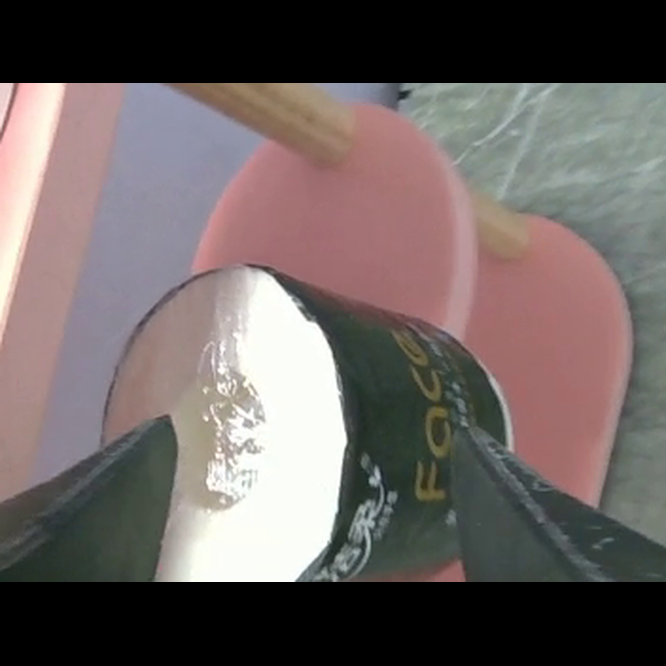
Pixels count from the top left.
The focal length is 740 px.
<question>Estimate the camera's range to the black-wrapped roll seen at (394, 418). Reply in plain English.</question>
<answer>Roughly 17.1 cm.</answer>
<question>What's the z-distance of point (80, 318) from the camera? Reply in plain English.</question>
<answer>It's roughly 44.9 cm from the lens.</answer>
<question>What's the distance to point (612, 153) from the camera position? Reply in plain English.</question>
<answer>Its depth is about 47.2 cm.</answer>
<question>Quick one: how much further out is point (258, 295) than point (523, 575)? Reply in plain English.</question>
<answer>Roughly 9.0 cm farther from the camera.</answer>
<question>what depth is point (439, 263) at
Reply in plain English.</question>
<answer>I'd estimate 30.1 cm.</answer>
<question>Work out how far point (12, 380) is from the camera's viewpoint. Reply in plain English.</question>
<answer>Around 17.6 cm.</answer>
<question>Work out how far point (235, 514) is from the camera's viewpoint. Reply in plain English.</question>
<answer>That's 17.1 cm.</answer>
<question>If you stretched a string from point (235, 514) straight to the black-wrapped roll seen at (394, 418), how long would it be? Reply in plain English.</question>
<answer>Estimated: 4.3 cm.</answer>
